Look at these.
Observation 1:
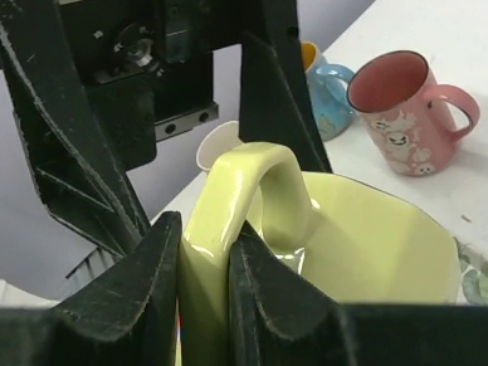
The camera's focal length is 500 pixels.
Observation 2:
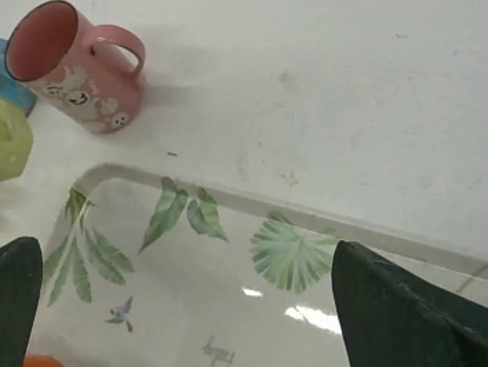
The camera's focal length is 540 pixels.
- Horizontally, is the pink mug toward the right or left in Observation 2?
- Left
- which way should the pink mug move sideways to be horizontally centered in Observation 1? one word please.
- Left
